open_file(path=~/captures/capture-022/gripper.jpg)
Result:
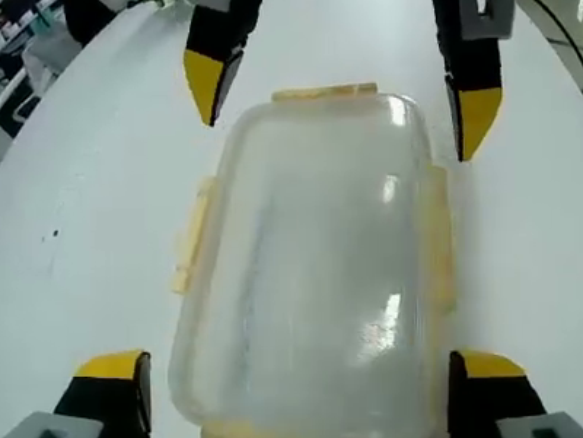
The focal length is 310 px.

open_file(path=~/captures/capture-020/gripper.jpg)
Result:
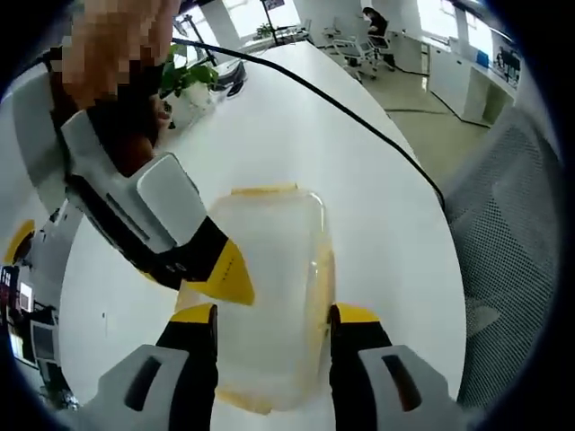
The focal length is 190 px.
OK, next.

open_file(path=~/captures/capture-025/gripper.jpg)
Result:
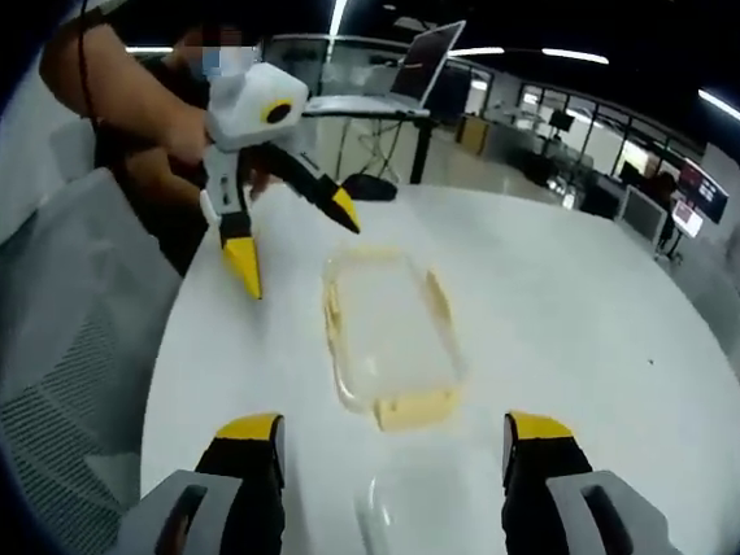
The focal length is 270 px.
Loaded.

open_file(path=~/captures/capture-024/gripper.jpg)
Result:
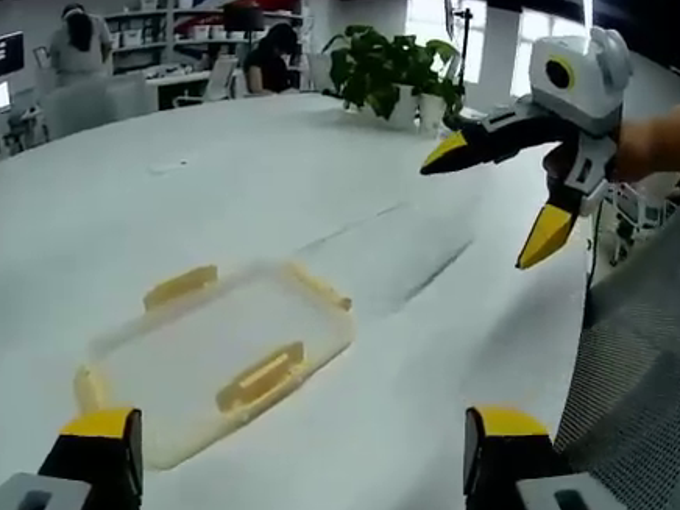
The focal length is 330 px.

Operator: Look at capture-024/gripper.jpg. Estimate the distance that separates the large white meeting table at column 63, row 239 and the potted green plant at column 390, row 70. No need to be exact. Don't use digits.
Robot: seventy-seven centimetres
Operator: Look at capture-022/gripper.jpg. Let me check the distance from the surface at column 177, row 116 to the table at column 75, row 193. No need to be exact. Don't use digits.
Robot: eighteen centimetres
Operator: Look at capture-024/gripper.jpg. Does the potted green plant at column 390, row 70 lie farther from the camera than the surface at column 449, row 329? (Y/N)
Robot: Y
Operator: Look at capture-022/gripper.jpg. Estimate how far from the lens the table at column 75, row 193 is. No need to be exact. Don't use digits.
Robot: thirty-four centimetres
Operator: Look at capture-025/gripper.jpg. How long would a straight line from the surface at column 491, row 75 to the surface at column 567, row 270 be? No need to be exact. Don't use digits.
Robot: five hundred seventy-two centimetres
